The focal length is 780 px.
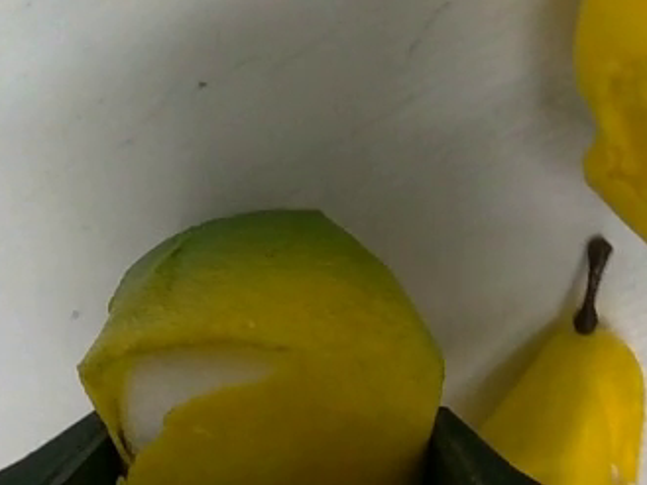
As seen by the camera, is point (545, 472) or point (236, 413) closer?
point (236, 413)

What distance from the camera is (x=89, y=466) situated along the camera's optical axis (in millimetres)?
109

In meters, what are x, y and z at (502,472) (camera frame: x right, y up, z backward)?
(0.024, -0.031, -0.102)

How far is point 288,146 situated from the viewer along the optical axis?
0.492ft

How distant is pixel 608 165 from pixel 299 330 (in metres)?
0.053

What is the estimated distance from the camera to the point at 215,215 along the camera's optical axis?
160 mm

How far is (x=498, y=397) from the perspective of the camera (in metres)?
0.194

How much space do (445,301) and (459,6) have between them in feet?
0.218

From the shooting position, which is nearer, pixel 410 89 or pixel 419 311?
pixel 410 89

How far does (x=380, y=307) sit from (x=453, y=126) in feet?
0.142

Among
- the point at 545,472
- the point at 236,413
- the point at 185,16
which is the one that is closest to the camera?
the point at 236,413

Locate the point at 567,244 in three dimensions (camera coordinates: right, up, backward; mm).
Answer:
(51, -1, -164)

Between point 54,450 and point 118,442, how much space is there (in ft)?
0.034

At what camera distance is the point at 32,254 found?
0.166 meters

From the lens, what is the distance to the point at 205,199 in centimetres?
15.7

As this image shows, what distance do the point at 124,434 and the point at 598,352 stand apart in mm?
107

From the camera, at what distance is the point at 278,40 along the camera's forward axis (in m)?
0.137

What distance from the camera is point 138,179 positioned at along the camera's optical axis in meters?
0.154

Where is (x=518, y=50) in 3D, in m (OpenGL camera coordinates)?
(0.034, 0.033, -0.138)

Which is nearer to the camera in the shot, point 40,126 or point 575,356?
point 40,126

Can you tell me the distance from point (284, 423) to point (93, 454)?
1.16 inches

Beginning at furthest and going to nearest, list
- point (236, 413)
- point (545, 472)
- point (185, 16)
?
point (545, 472)
point (185, 16)
point (236, 413)

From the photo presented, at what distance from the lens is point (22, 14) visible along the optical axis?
5.26 inches
